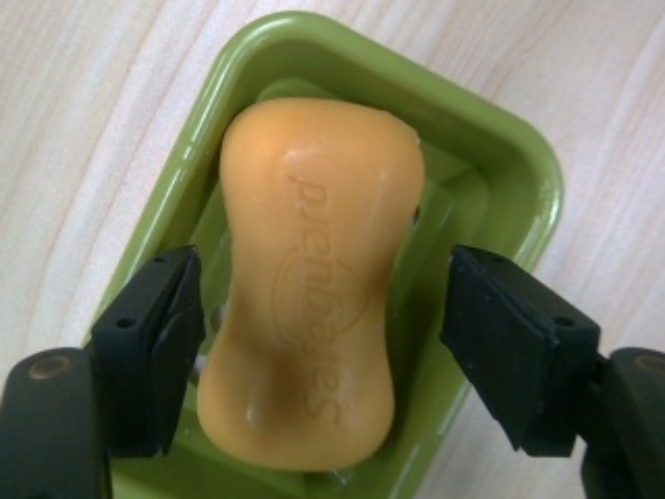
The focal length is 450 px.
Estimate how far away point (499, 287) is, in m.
0.08
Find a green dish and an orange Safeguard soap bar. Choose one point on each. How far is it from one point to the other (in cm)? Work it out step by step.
Green dish: at (294, 57), depth ≈ 11.3 cm
Orange Safeguard soap bar: at (321, 165), depth ≈ 9.9 cm
Difference in the image plane ≈ 3.0 cm
Depth difference = 11.3 - 9.9 = 1.4 cm
Straight-line distance = √(difference in the image plane² + depth difference²) = √(3.0² + 1.4²) = 3.3 cm
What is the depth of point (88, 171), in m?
0.14
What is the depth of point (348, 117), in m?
0.10
